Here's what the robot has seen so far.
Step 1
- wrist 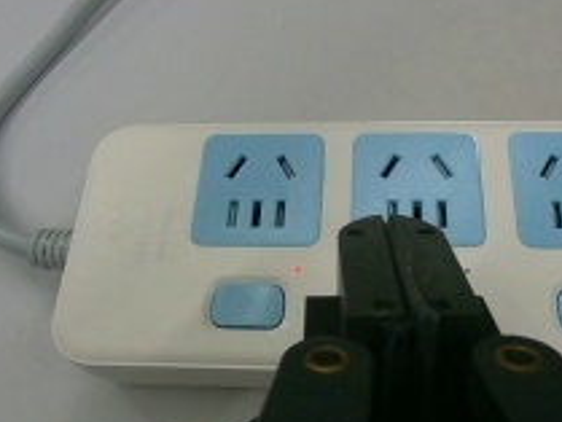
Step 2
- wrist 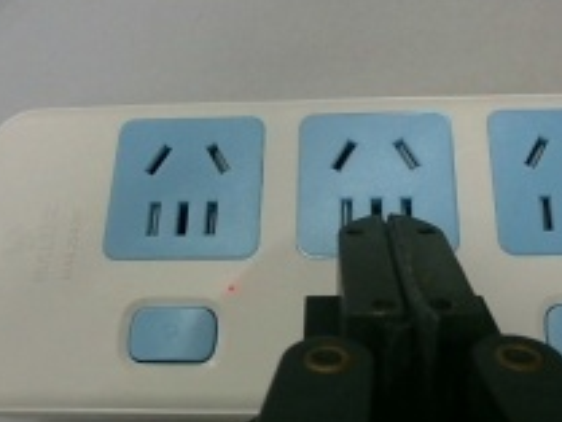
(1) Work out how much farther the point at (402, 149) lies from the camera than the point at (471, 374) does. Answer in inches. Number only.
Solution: 2.5
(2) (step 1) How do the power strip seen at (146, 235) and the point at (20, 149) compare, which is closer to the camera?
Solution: power strip seen at (146, 235)
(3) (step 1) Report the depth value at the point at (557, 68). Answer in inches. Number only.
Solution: 7.7
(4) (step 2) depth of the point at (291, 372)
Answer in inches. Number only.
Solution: 2.7
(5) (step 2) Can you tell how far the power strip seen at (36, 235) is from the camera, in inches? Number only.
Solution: 5.3
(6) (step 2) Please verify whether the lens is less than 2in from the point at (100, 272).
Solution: no
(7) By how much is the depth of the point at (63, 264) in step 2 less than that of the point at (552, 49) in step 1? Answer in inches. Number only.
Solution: 2.7
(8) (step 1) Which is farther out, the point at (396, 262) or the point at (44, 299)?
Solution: point at (44, 299)
